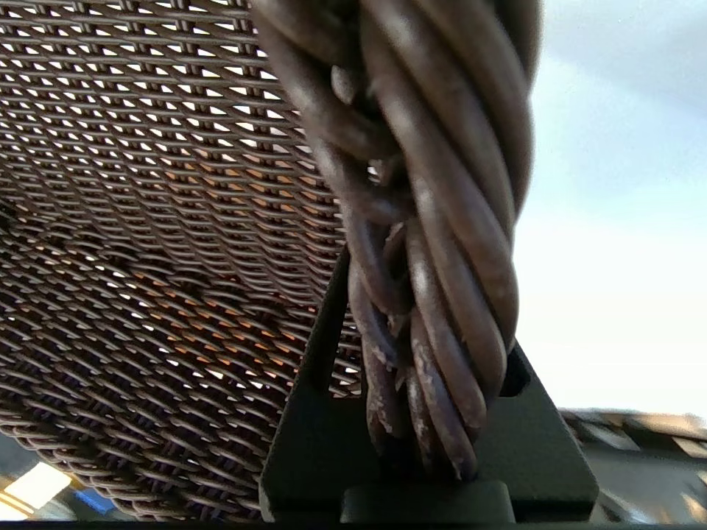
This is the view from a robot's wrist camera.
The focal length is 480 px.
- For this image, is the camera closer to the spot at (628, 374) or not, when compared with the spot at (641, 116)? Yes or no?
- no
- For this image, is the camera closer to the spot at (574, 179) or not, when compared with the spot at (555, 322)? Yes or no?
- yes
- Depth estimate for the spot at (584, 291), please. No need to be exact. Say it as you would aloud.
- thirteen inches
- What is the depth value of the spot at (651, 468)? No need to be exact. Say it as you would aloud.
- thirteen inches
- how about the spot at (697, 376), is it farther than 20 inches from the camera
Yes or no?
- no
